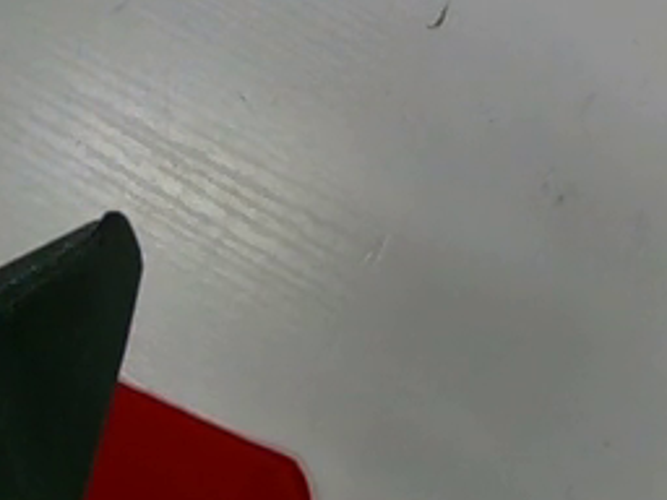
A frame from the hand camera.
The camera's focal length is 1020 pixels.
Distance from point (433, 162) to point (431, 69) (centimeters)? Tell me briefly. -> Roughly 3.5 cm.
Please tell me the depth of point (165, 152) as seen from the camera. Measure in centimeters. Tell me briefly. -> About 35.0 cm from the camera.
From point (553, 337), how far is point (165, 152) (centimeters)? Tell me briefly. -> 14.8 cm or so.
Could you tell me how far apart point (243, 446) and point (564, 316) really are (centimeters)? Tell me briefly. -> roughly 11.8 cm
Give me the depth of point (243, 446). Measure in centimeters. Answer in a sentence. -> It's about 34.0 cm away.
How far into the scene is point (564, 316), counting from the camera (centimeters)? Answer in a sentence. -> I'd estimate 36.1 cm.
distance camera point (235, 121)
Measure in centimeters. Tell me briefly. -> Looks like 35.4 cm.
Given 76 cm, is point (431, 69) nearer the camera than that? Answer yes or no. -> Yes
